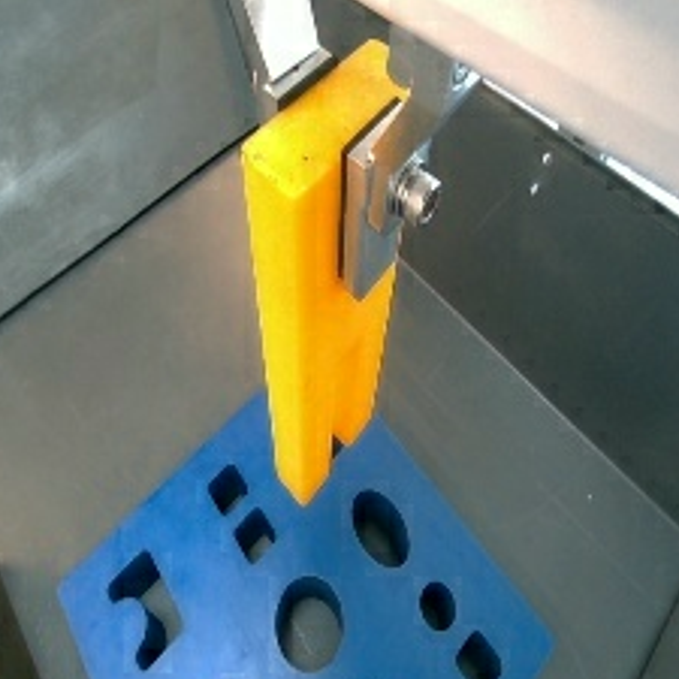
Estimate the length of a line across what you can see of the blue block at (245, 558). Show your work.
Actual span ≈ 27.2 cm
Opposite edges: (86, 558), (490, 558)
Span in pixels = 490 − 86 = 404 px
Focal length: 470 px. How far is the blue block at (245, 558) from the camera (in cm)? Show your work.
Depth = focal length × actual span ÷ span in pixels = 470 × 27.2 ÷ 404 = 31.6 cm
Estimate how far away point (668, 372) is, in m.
0.334
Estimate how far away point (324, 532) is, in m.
0.321
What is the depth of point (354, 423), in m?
0.231
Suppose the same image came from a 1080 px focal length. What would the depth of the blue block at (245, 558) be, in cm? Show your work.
Depth = focal length × actual span ÷ span in pixels = 1080 × 27.2 ÷ 404 = 72.7 cm
